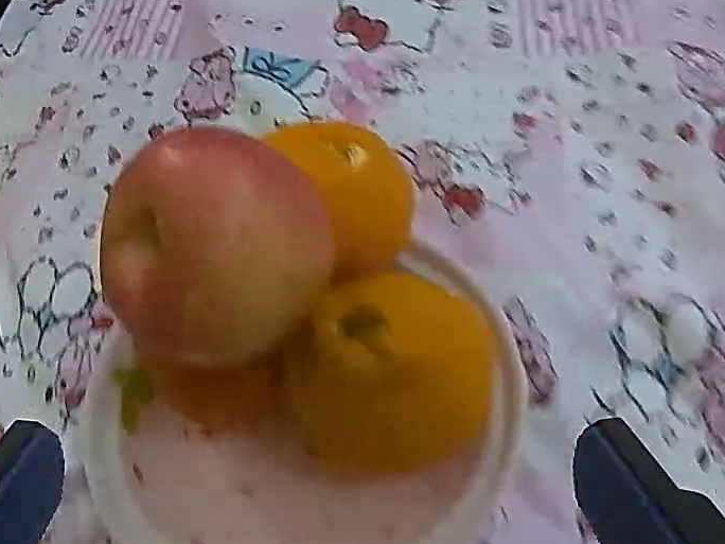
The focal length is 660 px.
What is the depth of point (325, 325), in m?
0.22
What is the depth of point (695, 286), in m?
0.29
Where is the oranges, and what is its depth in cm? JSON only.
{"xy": [392, 372], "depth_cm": 21.7}
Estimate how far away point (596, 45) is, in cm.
38.7
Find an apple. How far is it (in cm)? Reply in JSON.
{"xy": [215, 247], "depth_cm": 19.2}
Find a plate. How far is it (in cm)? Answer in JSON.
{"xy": [281, 526], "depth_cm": 27.1}
